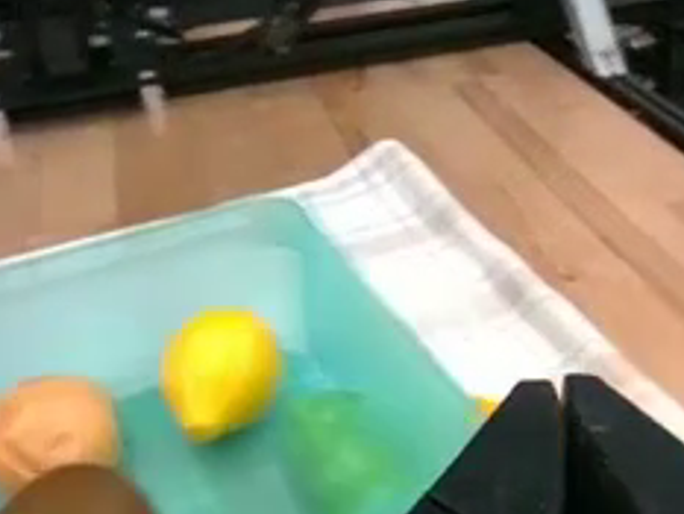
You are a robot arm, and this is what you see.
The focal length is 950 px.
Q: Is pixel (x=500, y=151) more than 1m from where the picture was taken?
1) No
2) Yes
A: 1
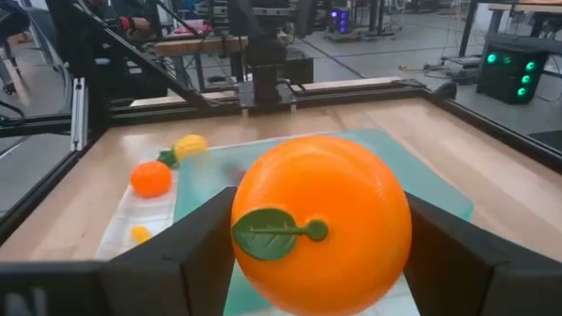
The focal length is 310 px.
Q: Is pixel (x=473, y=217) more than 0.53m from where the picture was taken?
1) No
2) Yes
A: 1
